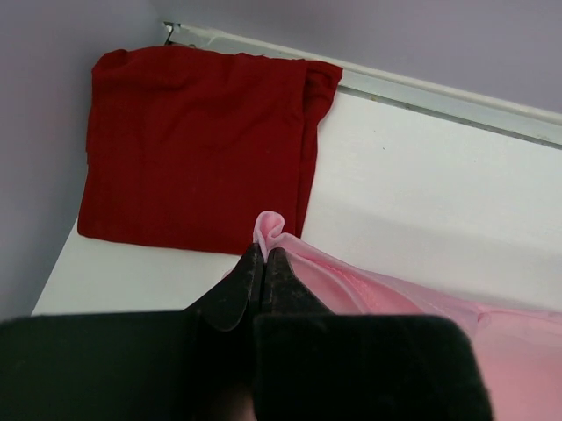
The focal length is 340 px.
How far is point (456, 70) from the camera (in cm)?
33.6
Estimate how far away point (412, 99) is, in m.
0.363
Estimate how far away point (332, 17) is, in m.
0.333
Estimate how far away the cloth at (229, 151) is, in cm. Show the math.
Actual span ≈ 25.0 cm
Opposite edges: (87, 138), (315, 160)
Apparent span = √((315 − 87)² + (160 − 138)²) = 229 px
Depth = focal length × actual span / apparent span = 340 × 25.0 / 229 = 37.1 cm
